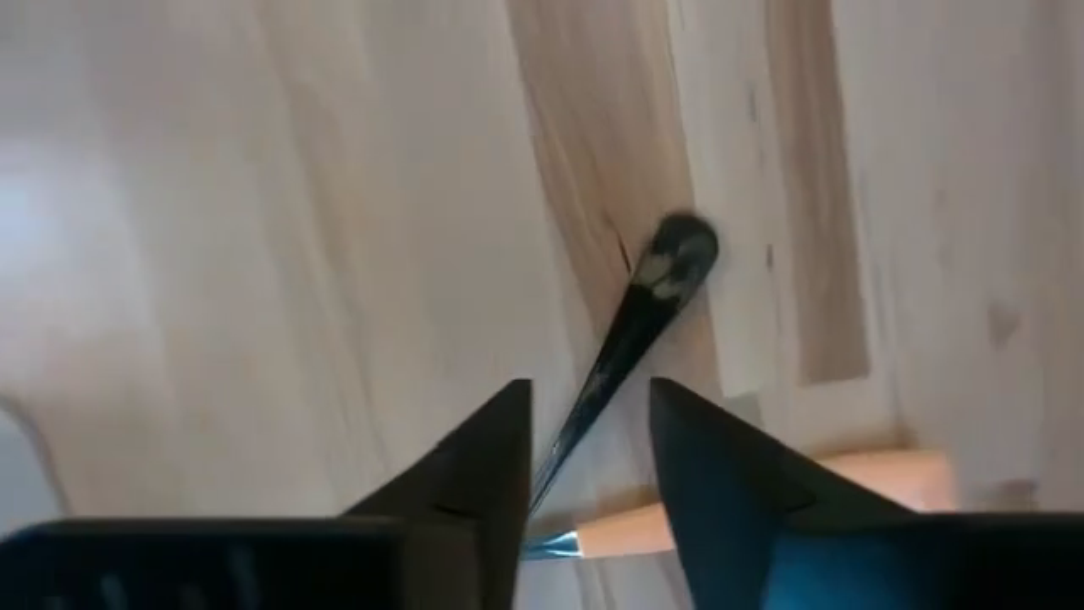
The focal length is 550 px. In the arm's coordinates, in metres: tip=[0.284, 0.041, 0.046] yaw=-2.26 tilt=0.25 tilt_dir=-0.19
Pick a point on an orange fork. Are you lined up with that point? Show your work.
Orange fork: pixel (907, 478)
Going straight down, the gripper lands at: (602, 347)
Offset right in the picture ≈ 0.089 m
Offset up in the picture ≈ -0.036 m
Picture right, in the arm's axes = (cos(yaw), sin(yaw)) = (cos(-2.26), sin(-2.26)) = (-0.636, -0.772)
Picture up, in the arm's axes = (-sin(yaw), cos(yaw)) = (0.772, -0.636)
Move = offset right × picture right + offset up × picture up = 0.089 × (-0.636, -0.772) + (-0.036) × (0.772, -0.636) = (-0.084, -0.046) m
Goal = tip + move = (0.284, 0.041) + (-0.084, -0.046) = (0.200, -0.005) m
Length of the move = √((-0.084)² + (-0.046)²) = 0.096 m
Lined up (within 0.02 m)? 0.096 ≥ 0.02, so no
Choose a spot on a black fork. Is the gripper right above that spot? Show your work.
Black fork: pixel (630, 331)
Going straight down, the gripper lands at: (602, 347)
Offset right in the picture ≈ 0.009 m
Offset up in the picture ≈ 0.005 m
Picture right, in the arm's axes = (cos(yaw), sin(yaw)) = (cos(-2.26), sin(-2.26)) = (-0.636, -0.772)
Picture up, in the arm's axes = (-sin(yaw), cos(yaw)) = (0.772, -0.636)
Move = offset right × picture right + offset up × picture up = 0.009 × (-0.636, -0.772) + 0.005 × (0.772, -0.636) = (-0.002, -0.010) m
Goal = tip + move = (0.284, 0.041) + (-0.002, -0.010) = (0.282, 0.031) m
Length of the move = √((-0.002)² + (-0.010)²) = 0.010 m
Lined up (within 0.02 m)? 0.010 < 0.02, so yes
